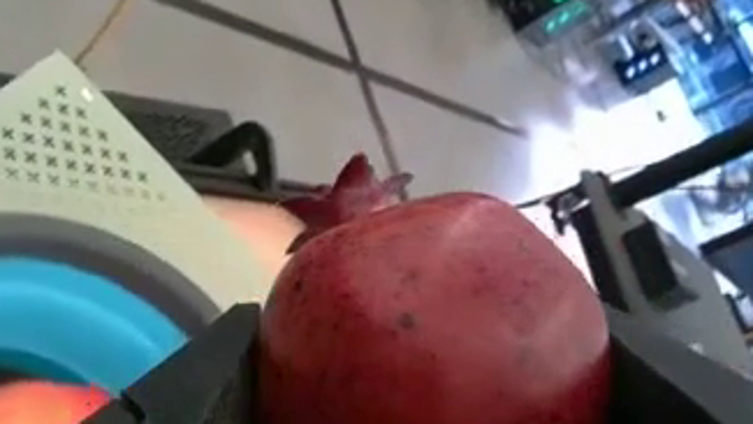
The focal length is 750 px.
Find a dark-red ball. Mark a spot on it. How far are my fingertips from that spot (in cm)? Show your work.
Where the fingertips would meet: pixel (424, 331), depth ≈ 11.0 cm
Dark-red ball: pixel (432, 364), depth ≈ 8.3 cm
Ahead = object depth - fingertip depth = 8.3 - 11.0 = -2.7 cm
Right of the fingertips ≈ -0.2 cm
Down from the fingertips ≈ -0.1 cm
Distance = sqrt(ahead^2 + right^2 + down^2) = sqrt((-2.7)^2 + (-0.2)^2 + (-0.1)^2) = 2.7 cm
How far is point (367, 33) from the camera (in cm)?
330.9
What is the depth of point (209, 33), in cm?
249.8
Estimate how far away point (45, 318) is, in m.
0.287
